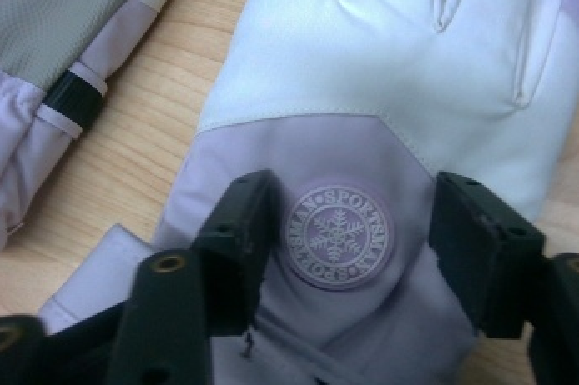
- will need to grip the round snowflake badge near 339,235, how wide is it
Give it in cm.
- 3 cm
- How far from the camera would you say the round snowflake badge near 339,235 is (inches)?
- 4 in
